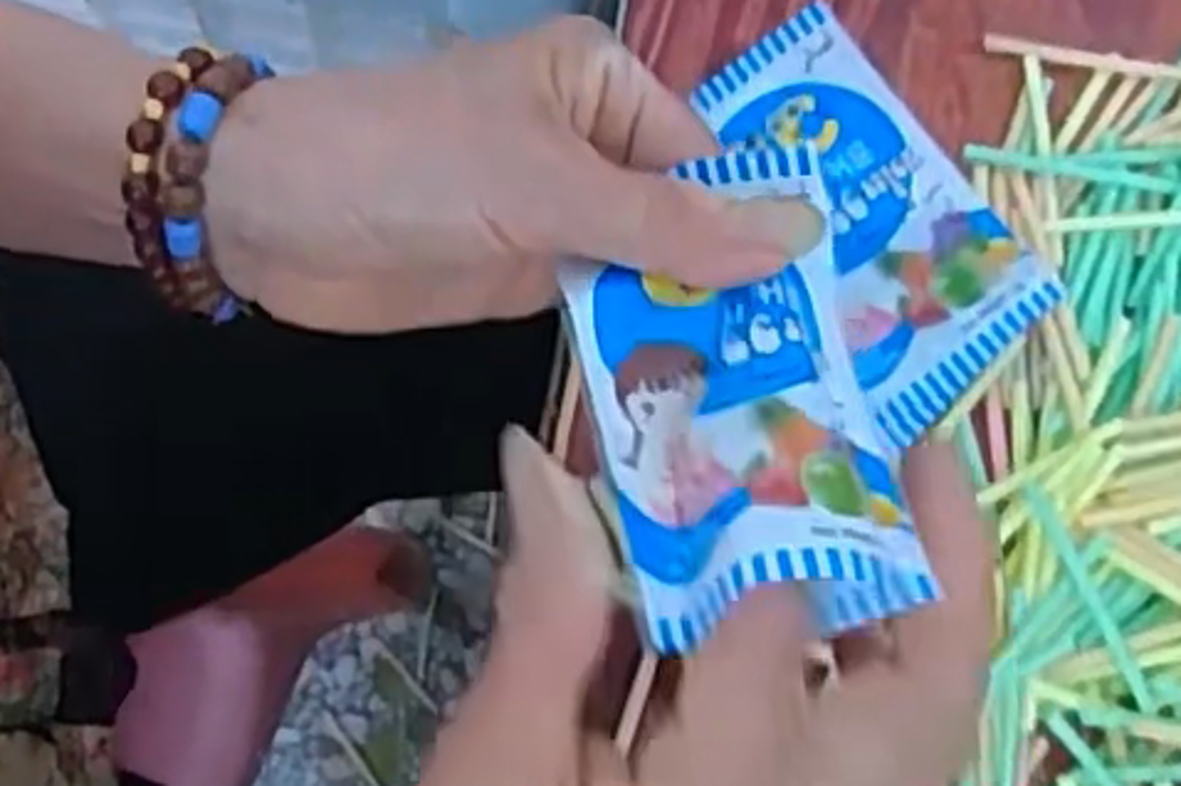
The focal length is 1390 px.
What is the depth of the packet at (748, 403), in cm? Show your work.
Edges: (696, 157), (829, 636)
Physical size ~ 9.7 cm
Size in pixels = sqrt((829 - 696)**2 + (636 - 157)**2) = 497 px
Depth = focal length * physical size / size in pixels = 1390 * 9.7 / 497 = 27.1 cm
